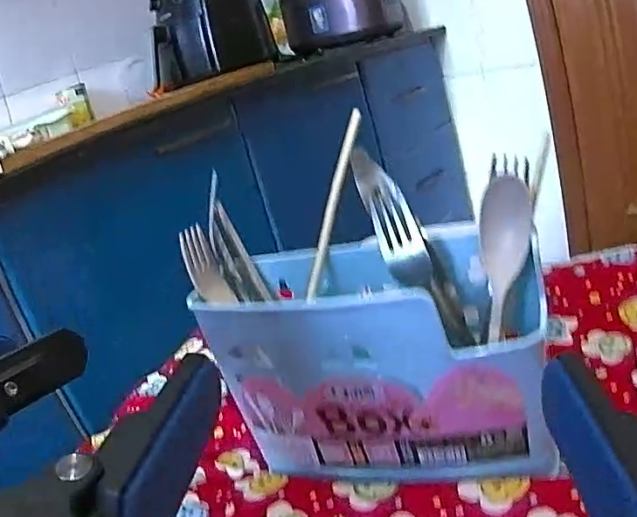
Question: Tell me how far into the scene point (83,251) sits, measured from the camera. In feet, please. Number only.
Answer: 2.3

Question: Tell me how far into the scene point (125,256) sits, measured from the camera. In feet, please. Number only.
Answer: 2.4

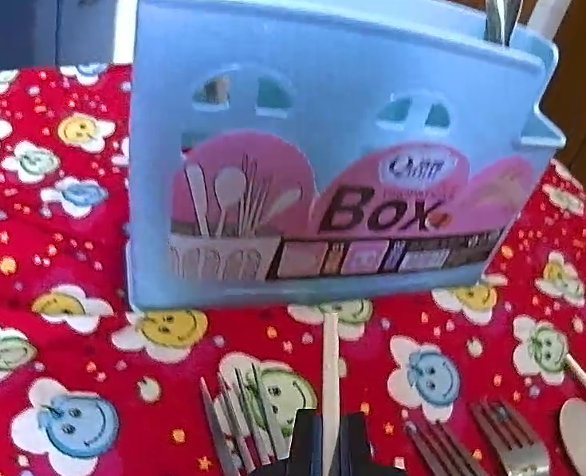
Question: Tell me how far into the scene point (32,411) sits, measured from the camera. In feet, please. Number only.
Answer: 0.5

Question: Tell me how far into the scene point (274,129) sits, measured from the camera. In feet, please. Number only.
Answer: 0.5

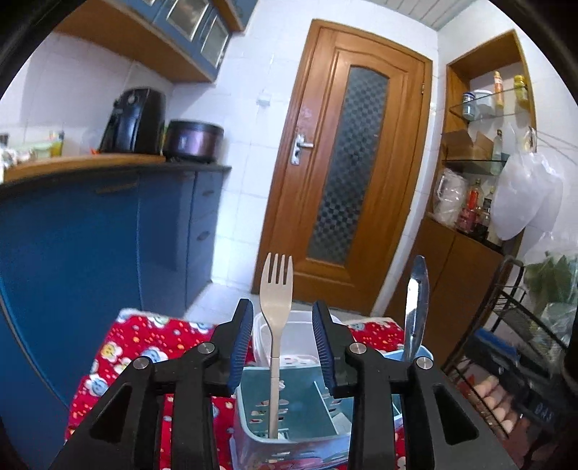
Question: Tell me how far into the scene point (216,317) sits, measured from the camera. In feet, please. Number only.
Answer: 3.9

Question: Tell me how far into the scene point (306,395) sits, measured from the camera. In feet, please. Number only.
Answer: 0.5

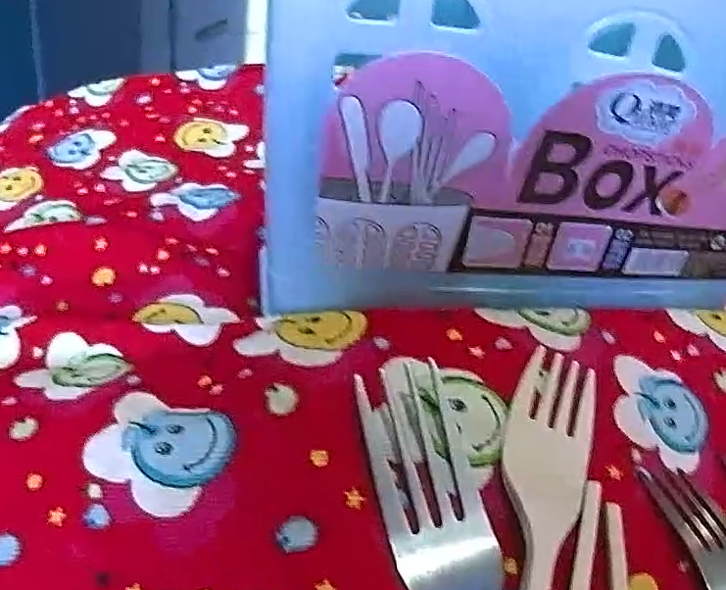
Question: Tell me how far into the scene point (175,482) sits, measured from the camera. In feet, please. Number only.
Answer: 0.5

Question: Tell me how far into the scene point (64,284) sits, measured from the camera. In feet, please. Number only.
Answer: 0.7

